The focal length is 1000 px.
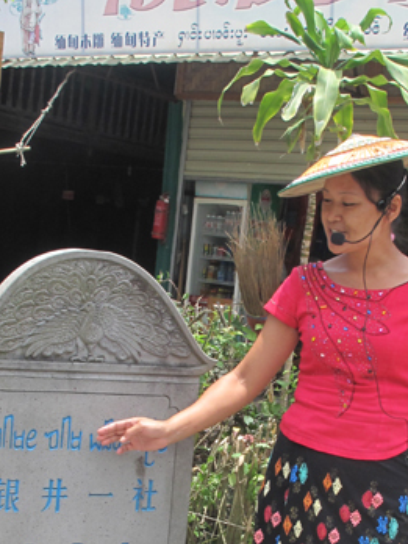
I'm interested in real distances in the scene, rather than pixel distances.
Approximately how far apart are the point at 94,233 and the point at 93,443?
12556 mm

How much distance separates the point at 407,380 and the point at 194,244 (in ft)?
28.2

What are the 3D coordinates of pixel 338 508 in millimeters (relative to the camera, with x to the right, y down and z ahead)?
(347, 608, 2517)

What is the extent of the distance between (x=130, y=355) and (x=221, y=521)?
0.88m

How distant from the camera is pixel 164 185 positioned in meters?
11.3

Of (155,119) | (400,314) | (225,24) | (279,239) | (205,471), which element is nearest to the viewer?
(400,314)

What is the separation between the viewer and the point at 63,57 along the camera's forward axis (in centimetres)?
974

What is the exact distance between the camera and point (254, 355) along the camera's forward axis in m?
2.77

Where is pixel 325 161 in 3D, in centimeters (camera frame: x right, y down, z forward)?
(32, -28, 268)

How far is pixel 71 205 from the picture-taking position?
48.5ft

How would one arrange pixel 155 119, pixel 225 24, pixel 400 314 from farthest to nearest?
pixel 155 119, pixel 225 24, pixel 400 314

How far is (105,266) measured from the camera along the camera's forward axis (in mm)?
2744

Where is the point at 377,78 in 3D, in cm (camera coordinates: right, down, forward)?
(62, -68, 369)

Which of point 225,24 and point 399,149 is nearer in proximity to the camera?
point 399,149

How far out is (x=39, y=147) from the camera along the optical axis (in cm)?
1377

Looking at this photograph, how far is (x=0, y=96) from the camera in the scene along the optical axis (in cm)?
1200

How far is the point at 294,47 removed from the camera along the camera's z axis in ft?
27.4

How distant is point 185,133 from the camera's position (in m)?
11.2

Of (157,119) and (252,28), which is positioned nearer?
(252,28)

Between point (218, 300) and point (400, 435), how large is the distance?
793 centimetres

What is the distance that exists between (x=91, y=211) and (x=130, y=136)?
6.52 feet

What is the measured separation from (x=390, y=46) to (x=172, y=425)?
584cm
